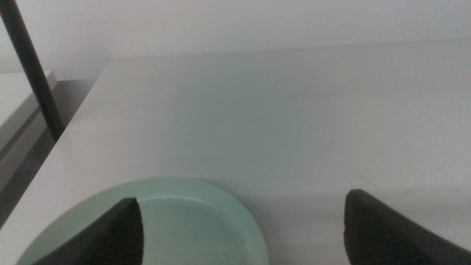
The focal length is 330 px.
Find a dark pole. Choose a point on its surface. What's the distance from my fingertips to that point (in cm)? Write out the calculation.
Where the fingertips would meet: at (246, 219), depth ~ 11.9 cm
Dark pole: at (33, 70), depth ~ 38.3 cm
Forward = object depth - fingertip depth = 38.3 - 11.9 = 26.4 cm
Right of the fingertips ~ -23.4 cm
Down from the fingertips ~ -10.2 cm
Straight-line distance = sqrt(forward**2 + right**2 + down**2) = sqrt(26.4**2 + (-23.4)**2 + (-10.2)**2) = 36.7 cm
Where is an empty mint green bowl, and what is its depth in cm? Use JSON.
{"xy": [184, 228], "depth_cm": 28.7}
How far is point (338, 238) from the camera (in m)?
0.274
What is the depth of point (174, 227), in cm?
28.8
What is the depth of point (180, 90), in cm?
51.3
